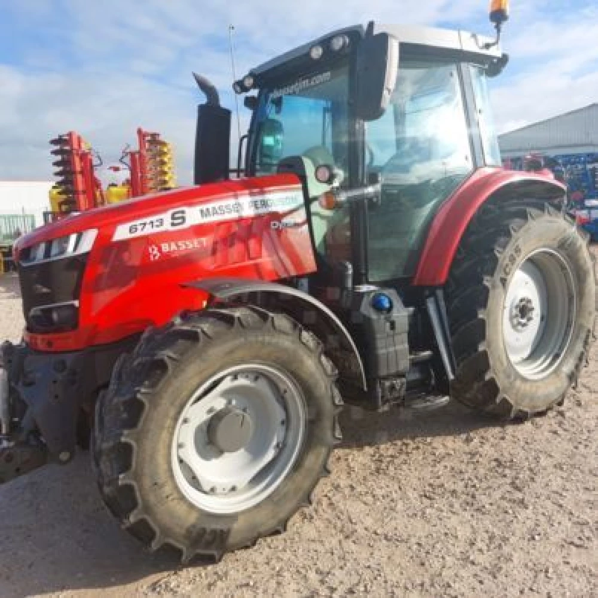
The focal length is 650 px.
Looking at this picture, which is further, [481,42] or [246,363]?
[481,42]

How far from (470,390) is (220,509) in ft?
5.84

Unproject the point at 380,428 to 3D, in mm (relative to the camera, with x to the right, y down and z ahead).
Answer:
(541, 858, 4340)

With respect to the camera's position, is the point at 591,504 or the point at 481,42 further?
the point at 481,42

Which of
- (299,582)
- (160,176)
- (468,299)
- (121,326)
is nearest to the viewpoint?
(299,582)

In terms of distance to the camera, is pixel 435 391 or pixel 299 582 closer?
pixel 299 582

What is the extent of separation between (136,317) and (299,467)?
3.59 feet

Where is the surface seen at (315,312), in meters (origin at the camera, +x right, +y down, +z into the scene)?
(0.09, 0.07, 3.45)

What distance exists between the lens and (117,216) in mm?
3238

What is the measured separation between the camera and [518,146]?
36469 millimetres

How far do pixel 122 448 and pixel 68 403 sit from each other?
1.85 feet

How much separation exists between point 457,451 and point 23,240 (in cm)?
274

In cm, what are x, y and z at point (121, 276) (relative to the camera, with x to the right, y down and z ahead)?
(-87, -11, 322)

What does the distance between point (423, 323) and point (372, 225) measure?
69cm

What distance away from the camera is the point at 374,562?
2840 mm

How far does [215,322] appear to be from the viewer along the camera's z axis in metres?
2.93

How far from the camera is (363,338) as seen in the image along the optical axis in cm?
360

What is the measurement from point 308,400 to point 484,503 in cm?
104

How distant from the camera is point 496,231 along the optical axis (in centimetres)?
406

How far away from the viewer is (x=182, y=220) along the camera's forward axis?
3355 mm

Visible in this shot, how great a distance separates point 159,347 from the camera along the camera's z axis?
110 inches

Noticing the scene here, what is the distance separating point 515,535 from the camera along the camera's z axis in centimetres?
297

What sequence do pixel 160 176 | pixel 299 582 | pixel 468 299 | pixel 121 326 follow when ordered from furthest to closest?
pixel 160 176, pixel 468 299, pixel 121 326, pixel 299 582
